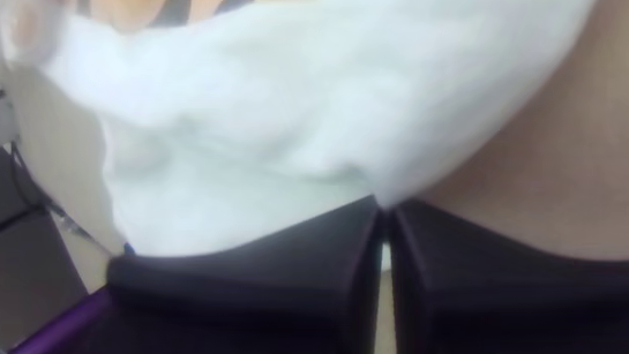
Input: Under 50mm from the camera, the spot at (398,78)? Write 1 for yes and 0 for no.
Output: 0
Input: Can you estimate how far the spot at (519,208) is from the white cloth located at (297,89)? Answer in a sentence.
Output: A string stretched from the white cloth located at (297,89) to the spot at (519,208) would measure 78mm.
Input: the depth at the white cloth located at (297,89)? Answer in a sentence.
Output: The white cloth located at (297,89) has a depth from the camera of 114mm.
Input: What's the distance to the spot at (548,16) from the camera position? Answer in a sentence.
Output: The camera is separated from the spot at (548,16) by 78mm.
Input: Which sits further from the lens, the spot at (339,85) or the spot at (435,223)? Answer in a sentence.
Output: Of the spot at (435,223) and the spot at (339,85), the camera is farther from the spot at (339,85).
